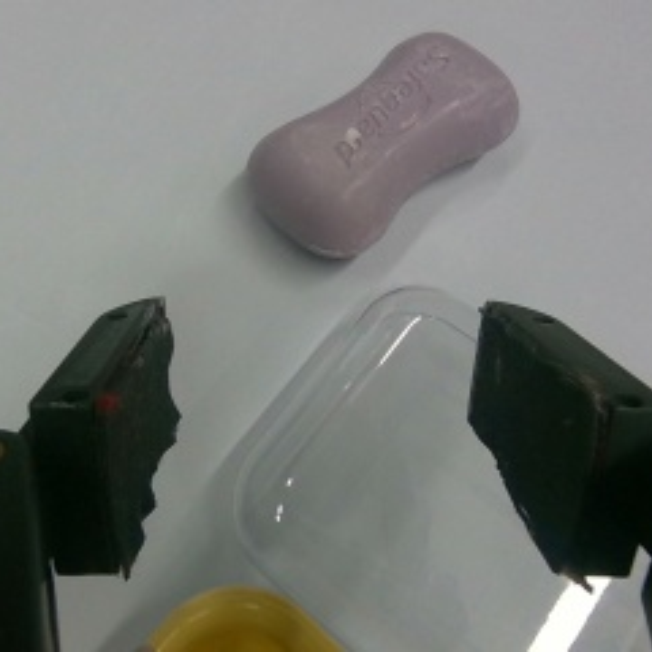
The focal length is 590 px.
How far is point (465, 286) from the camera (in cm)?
19.4
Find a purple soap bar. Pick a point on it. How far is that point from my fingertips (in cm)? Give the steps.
Where the fingertips would meet: pixel (319, 365), depth ~ 11.4 cm
Purple soap bar: pixel (343, 164), depth ~ 18.0 cm
Ahead = object depth - fingertip depth = 18.0 - 11.4 = 6.6 cm
Right of the fingertips ~ 1.3 cm
Down from the fingertips ~ -5.7 cm
Total distance = sqrt(ahead**2 + right**2 + down**2) = sqrt(6.6**2 + 1.3**2 + (-5.7)**2) = 8.8 cm
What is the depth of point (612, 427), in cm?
7.0
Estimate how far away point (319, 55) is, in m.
0.235
